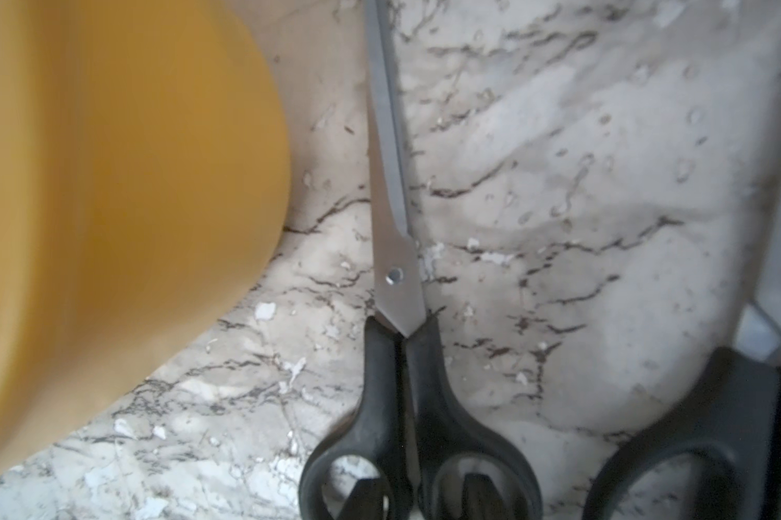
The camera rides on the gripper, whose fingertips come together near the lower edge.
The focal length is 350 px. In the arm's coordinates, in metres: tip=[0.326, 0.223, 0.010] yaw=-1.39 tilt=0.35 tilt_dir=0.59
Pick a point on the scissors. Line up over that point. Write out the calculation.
Scissors: pixel (766, 422)
Spot straight below the gripper: (415, 501)
Gap right in the image: about 0.077 m
Gap up in the image: about 0.030 m
Image right, in the arm's axes = (cos(yaw), sin(yaw)) = (cos(-1.39), sin(-1.39)) = (0.180, -0.984)
Image up, in the arm's axes = (-sin(yaw), cos(yaw)) = (0.984, 0.180)
Move = gap right * image right + gap up * image up = 0.077 * (0.180, -0.984) + 0.030 * (0.984, 0.180) = (0.043, -0.070) m
Target = tip + move = (0.326, 0.223) + (0.043, -0.070) = (0.369, 0.153) m
Distance to move = sqrt(0.043^2 + (-0.070)^2) = 0.082 m
Already lined up (within 0.02 m)? 0.082 >= 0.02, so no
